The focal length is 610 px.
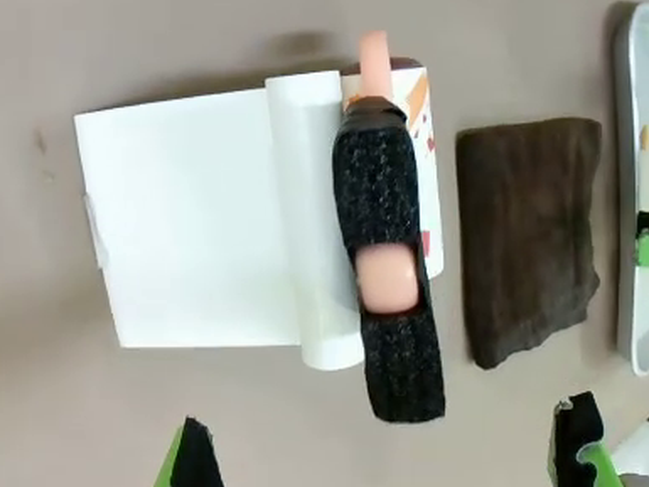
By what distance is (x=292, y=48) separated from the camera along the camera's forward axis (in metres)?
0.289

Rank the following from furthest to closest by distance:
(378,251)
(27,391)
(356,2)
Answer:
(356,2) → (27,391) → (378,251)

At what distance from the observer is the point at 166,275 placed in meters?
0.243

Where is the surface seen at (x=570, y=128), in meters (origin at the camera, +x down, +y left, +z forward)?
(-0.087, -0.188, 0.435)

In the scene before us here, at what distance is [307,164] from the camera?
203 mm

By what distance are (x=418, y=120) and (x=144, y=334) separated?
0.503ft

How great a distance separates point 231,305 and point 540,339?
29.6cm

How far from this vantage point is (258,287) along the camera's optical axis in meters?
0.235

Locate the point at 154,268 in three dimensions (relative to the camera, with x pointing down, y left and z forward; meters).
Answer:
(0.011, 0.070, 0.243)

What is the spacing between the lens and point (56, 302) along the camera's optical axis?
24.0 centimetres

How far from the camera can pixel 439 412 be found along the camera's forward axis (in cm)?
15.9

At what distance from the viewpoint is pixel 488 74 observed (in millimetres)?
379

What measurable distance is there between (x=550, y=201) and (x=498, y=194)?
0.217 ft

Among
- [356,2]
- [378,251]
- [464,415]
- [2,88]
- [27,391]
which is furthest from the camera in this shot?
[464,415]

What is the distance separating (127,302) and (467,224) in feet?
0.736

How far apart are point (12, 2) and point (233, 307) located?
152 mm

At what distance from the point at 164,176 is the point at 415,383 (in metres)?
0.130

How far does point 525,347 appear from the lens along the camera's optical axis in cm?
43.9

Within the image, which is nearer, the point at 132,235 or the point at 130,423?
the point at 132,235

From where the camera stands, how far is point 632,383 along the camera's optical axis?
0.599 m

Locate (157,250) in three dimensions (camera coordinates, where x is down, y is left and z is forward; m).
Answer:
(0.003, 0.067, 0.240)

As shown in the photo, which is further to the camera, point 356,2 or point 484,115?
point 484,115
